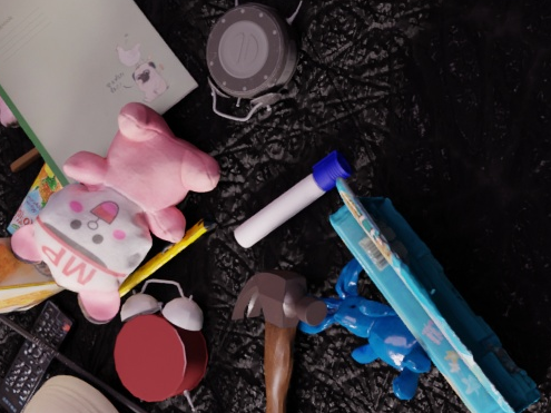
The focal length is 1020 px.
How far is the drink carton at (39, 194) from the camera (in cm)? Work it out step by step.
Edges: (49, 166), (10, 234)
Actual span across the view: about 9.0 cm
Apparent span = sqrt((49 - 10)^2 + (234 - 166)^2) = 78 px
Distance = focal length * actual span / apparent span = 1020 * 9.0 / 78 = 117.7 cm
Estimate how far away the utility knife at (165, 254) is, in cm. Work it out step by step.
Edges: (119, 291), (208, 222)
Actual span across the view: about 12.0 cm
Apparent span = sqrt((208 - 119)^2 + (291 - 222)^2) = 113 px
Distance = focal length * actual span / apparent span = 1020 * 12.0 / 113 = 108.3 cm
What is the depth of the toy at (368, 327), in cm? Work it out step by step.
Edges: (328, 297), (427, 372)
Actual span across the view: about 11.3 cm
Apparent span = sqrt((427 - 328)^2 + (372 - 297)^2) = 124 px
Distance = focal length * actual span / apparent span = 1020 * 11.3 / 124 = 93.0 cm
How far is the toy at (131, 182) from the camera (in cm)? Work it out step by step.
Edges: (178, 137), (55, 280)
Actual span across the view: about 19.5 cm
Apparent span = sqrt((178 - 55)^2 + (280 - 137)^2) = 189 px
Distance = focal length * actual span / apparent span = 1020 * 19.5 / 189 = 105.2 cm
